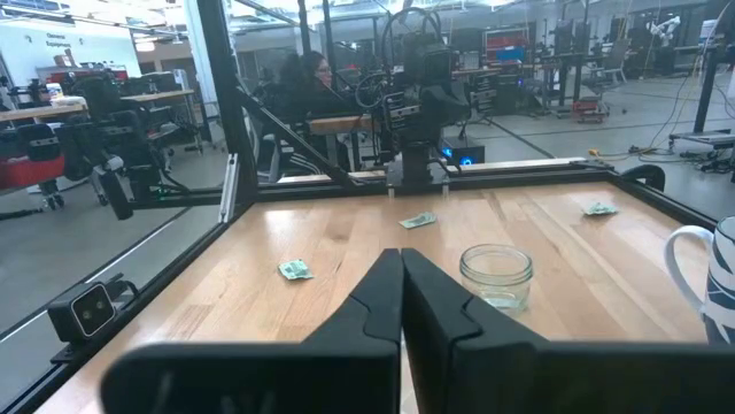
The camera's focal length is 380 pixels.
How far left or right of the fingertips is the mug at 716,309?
Best guess: 261 mm right.
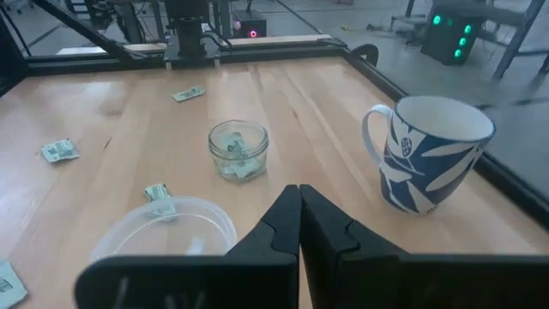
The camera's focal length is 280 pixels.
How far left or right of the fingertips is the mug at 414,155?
Best guess: 117 mm right.
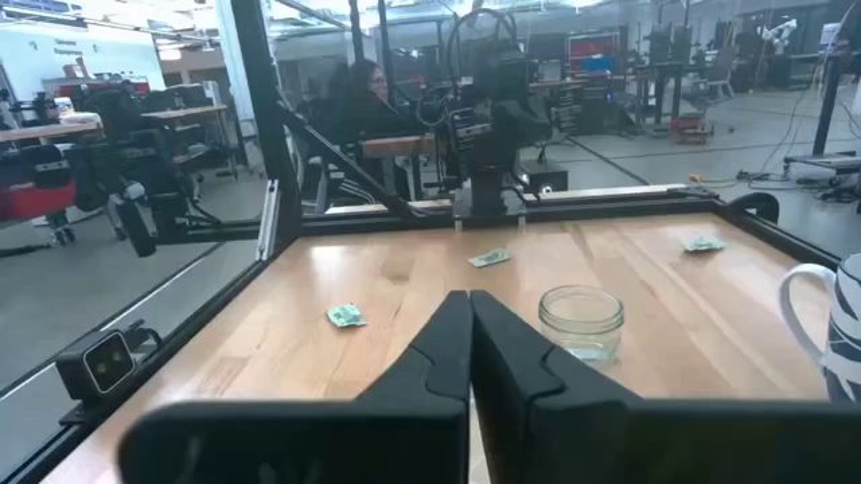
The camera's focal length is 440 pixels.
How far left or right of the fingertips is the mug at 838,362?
Best guess: 261 mm right.
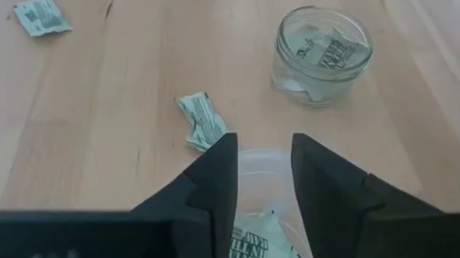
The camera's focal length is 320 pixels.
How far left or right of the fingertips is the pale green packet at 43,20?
Best guess: 191 mm left.
